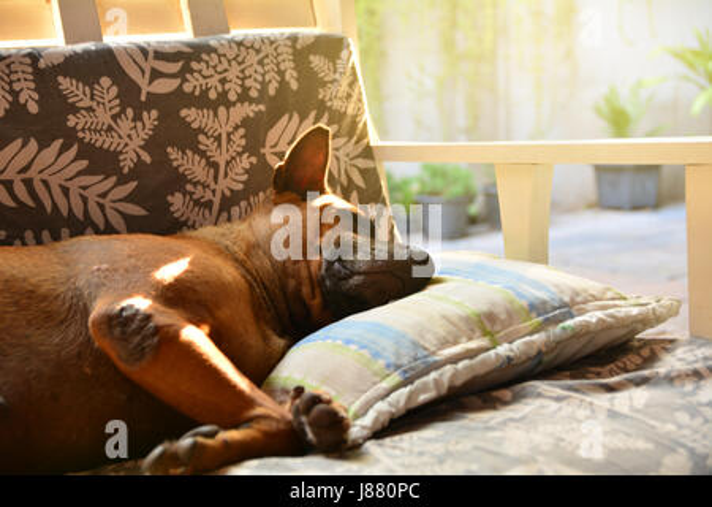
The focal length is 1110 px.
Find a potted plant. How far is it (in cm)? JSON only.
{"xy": [625, 127], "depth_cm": 469.0}
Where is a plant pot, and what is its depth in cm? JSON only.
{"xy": [627, 186], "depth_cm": 464.4}
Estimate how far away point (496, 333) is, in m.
1.757
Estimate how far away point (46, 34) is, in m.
2.024
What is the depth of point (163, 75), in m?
1.971
